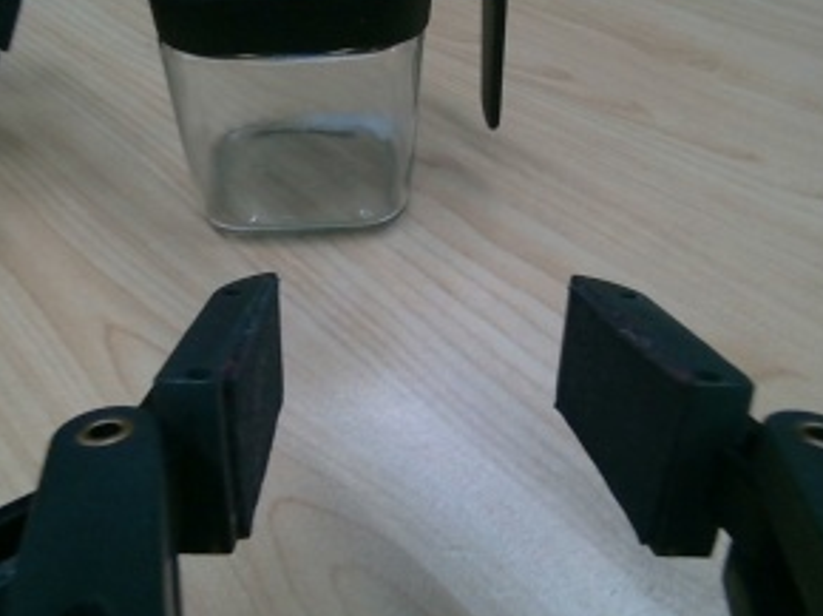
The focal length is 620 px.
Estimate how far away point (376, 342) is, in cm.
17.9
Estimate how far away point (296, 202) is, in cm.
19.5
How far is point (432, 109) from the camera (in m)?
0.260
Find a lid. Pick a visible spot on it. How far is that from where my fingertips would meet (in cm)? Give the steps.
Where the fingertips would meet: at (419, 336), depth ≈ 11.2 cm
Lid: at (236, 9), depth ≈ 15.0 cm
Forward = object depth - fingertip depth = 15.0 - 11.2 = 3.8 cm
Right of the fingertips ≈ -4.1 cm
Down from the fingertips ≈ -7.7 cm
Total distance = sqrt(forward^2 + right^2 + down^2) = sqrt(3.8^2 + (-4.1)^2 + (-7.7)^2) = 9.5 cm
